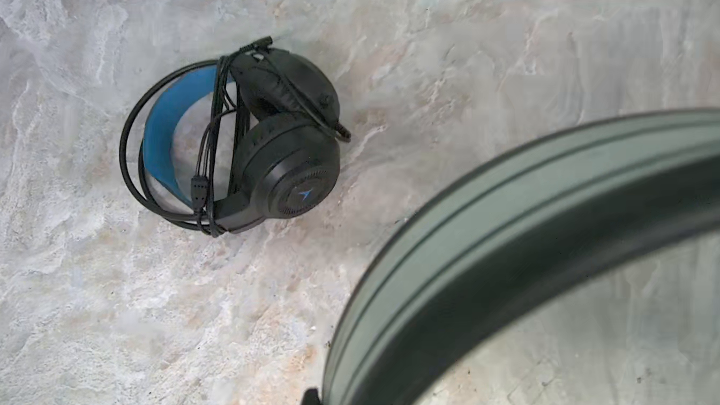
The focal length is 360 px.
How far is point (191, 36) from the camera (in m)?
0.454
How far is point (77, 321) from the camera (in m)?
0.344
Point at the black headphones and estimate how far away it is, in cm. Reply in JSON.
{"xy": [286, 154], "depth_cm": 30.0}
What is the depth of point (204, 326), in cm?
34.7
